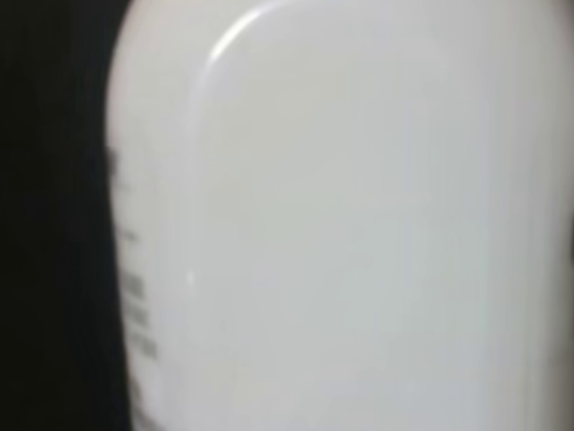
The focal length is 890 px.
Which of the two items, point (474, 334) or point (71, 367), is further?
point (71, 367)

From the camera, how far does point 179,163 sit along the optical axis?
9.6 cm

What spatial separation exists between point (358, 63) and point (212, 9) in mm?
16

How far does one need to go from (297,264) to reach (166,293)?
0.052 ft

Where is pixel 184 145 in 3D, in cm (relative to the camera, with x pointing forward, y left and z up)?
(9.5, 1.1, 0.7)

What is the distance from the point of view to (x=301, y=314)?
9.6cm

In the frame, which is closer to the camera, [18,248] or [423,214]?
[423,214]

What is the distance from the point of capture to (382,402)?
0.096 meters

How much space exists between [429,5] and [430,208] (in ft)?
0.067

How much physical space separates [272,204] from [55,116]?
59 millimetres

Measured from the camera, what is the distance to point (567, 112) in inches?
3.65

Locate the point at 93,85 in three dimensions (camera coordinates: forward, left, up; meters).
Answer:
(0.139, 0.029, 0.019)

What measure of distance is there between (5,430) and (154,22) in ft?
0.268

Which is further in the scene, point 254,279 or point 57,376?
point 57,376

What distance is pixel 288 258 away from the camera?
9.5cm

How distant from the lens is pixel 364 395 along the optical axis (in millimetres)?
96

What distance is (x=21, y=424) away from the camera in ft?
0.485

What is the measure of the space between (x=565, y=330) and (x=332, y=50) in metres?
0.040

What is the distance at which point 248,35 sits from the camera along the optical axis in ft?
0.302

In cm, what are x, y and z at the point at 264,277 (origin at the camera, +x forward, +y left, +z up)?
(9.6, 0.2, -0.7)

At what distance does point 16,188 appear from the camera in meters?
0.143
